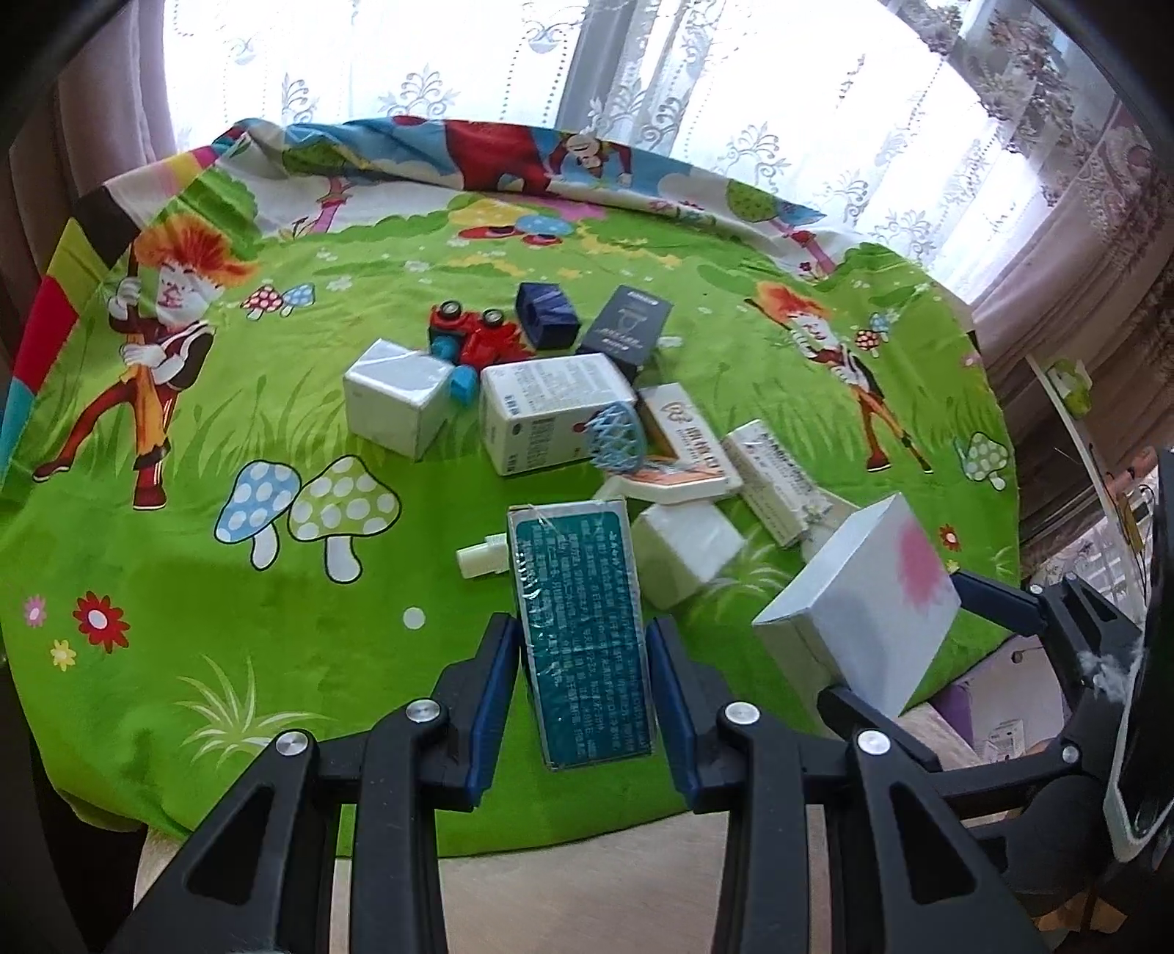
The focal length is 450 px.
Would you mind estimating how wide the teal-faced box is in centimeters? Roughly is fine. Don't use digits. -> Three centimetres.
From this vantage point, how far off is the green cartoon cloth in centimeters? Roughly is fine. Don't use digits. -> Forty-two centimetres.
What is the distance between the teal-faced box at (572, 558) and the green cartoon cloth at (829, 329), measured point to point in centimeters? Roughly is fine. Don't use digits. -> Forty-six centimetres.
